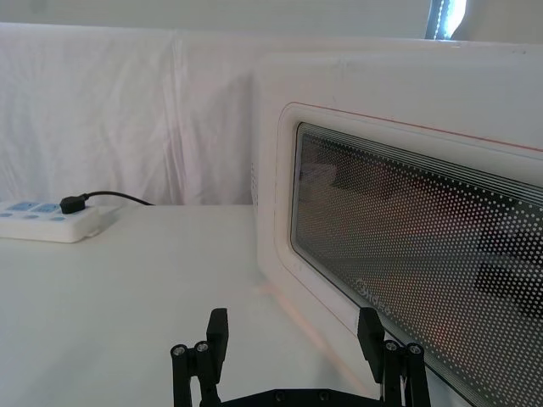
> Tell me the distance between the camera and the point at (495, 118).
I'd estimate 5.6 inches.
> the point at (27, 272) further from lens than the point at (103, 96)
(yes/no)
no
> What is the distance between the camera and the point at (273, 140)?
Estimated at 12.6 inches.
